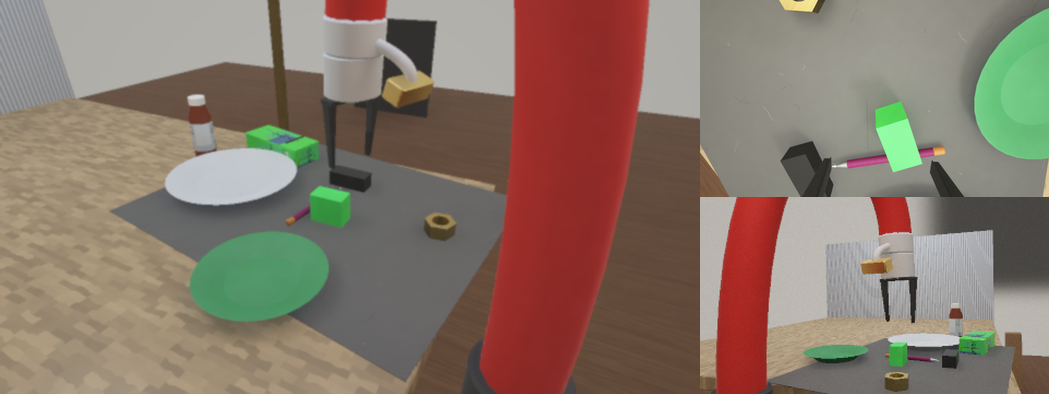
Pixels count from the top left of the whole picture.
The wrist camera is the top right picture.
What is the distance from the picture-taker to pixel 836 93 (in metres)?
0.209

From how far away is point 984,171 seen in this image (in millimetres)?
246

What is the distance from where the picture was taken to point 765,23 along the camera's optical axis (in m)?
0.185

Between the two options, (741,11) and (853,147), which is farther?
(853,147)

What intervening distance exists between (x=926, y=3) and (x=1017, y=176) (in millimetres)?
242

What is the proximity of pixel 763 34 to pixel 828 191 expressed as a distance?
7.29 inches

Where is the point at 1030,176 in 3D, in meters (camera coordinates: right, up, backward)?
(0.200, -0.101, -0.249)

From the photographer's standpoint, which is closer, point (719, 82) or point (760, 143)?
point (719, 82)

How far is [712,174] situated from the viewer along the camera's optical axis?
1.366 m

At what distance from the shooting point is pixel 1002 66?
0.623 feet

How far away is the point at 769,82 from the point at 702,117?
0.091 m

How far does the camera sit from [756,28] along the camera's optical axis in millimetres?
186

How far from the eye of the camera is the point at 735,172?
0.798 feet

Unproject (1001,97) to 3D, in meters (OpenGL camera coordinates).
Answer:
(0.136, 0.001, -0.208)

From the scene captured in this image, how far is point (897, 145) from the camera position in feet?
0.594

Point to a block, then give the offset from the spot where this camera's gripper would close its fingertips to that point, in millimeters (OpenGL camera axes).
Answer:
[896,137], offset (16, 7, -54)

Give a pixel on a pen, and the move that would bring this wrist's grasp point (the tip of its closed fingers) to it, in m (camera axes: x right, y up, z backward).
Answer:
(884, 159), offset (0.008, -0.029, -0.104)

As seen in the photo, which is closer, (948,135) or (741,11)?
(741,11)

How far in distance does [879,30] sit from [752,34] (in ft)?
0.400
